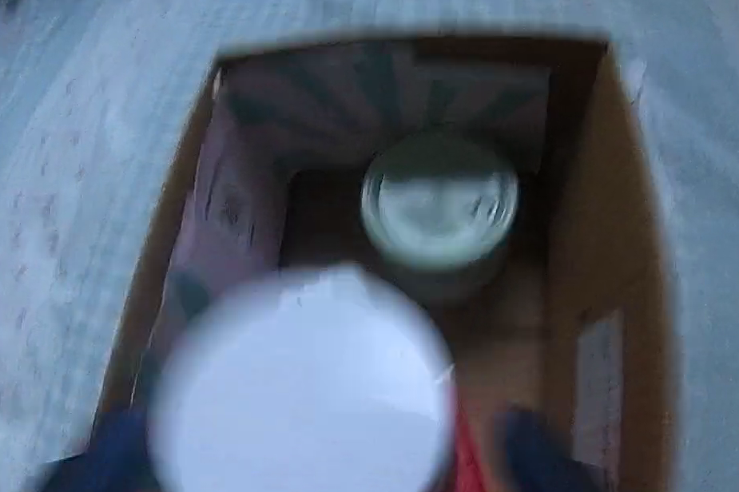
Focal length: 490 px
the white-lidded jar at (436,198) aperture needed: 2.5 in
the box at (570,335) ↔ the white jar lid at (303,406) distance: 5.4 in
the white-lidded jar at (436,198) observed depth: 7.7 in
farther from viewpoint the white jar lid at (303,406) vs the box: The box
